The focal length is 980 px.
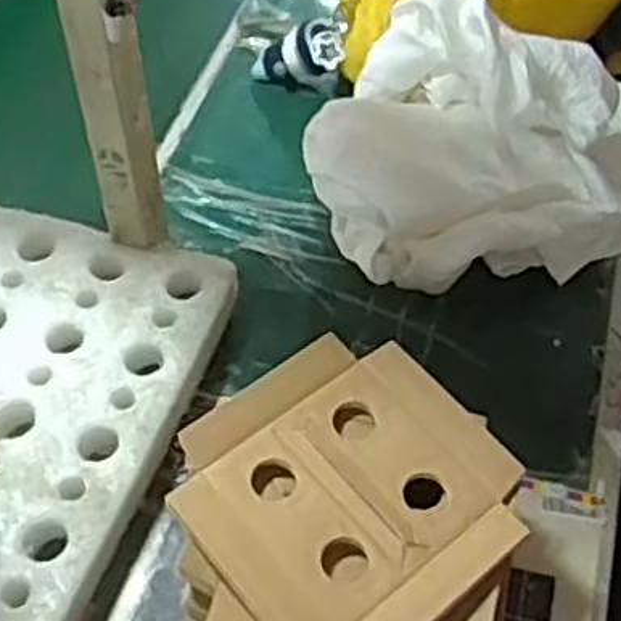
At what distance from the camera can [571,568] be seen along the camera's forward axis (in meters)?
0.623

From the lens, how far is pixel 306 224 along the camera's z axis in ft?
2.642

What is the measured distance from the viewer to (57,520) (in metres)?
0.603

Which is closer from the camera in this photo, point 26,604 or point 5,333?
point 26,604

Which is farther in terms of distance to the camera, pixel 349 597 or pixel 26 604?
pixel 26 604

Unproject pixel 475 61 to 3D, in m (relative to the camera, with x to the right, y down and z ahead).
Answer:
(0.123, -0.186, 0.719)

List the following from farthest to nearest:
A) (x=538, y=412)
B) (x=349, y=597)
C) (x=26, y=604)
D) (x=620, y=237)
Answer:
(x=620, y=237) → (x=538, y=412) → (x=26, y=604) → (x=349, y=597)

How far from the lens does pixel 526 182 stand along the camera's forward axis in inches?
29.43

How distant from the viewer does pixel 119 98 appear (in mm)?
630

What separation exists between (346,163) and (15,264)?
10.21 inches

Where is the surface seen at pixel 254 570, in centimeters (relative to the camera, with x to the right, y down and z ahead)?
(-2.9, 13.5, 51.3)

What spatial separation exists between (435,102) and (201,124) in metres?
0.226

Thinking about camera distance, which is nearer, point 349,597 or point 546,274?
point 349,597

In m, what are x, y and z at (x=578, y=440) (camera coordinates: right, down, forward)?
(0.187, 0.090, 0.681)

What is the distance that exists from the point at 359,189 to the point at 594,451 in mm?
251

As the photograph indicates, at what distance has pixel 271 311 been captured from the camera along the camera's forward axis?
753 millimetres

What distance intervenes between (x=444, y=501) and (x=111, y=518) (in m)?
0.206

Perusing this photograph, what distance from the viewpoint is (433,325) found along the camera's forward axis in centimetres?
73.9

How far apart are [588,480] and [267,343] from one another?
24.9 centimetres

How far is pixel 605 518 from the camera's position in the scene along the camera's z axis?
25.43 inches

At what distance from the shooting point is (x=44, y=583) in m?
0.581

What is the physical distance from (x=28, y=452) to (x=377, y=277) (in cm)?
28.5

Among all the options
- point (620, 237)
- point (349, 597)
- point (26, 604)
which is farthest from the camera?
point (620, 237)
